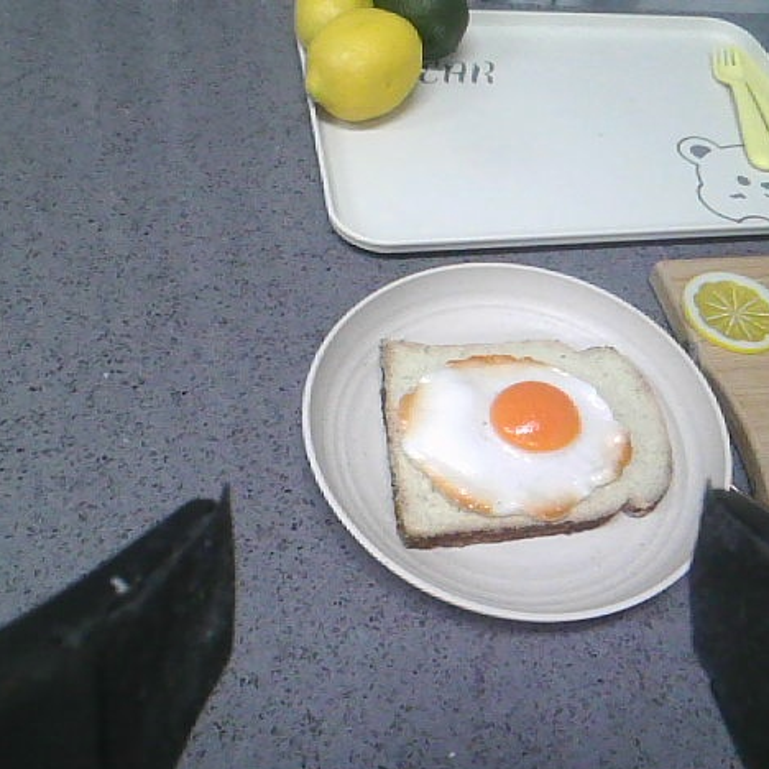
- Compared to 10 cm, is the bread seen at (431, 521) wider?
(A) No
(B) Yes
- B
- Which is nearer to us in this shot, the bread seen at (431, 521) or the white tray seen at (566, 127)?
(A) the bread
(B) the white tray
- A
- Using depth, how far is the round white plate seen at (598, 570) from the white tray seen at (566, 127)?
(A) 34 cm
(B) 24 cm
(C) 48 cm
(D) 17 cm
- A
